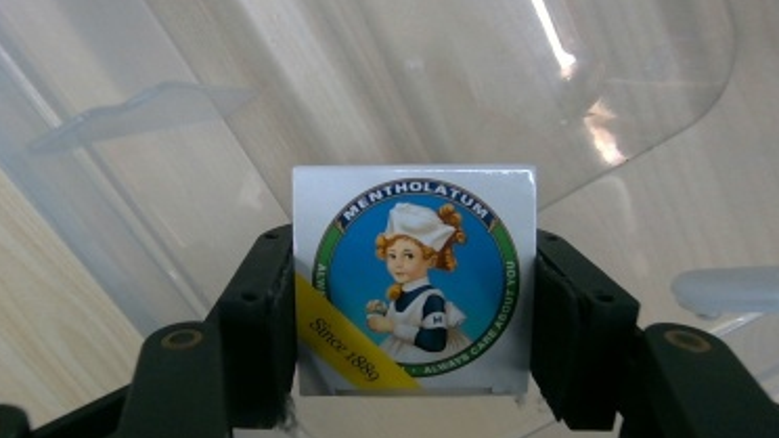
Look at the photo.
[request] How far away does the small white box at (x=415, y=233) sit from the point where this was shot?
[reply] 8.3 cm
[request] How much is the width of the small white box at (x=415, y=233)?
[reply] 4.4 cm
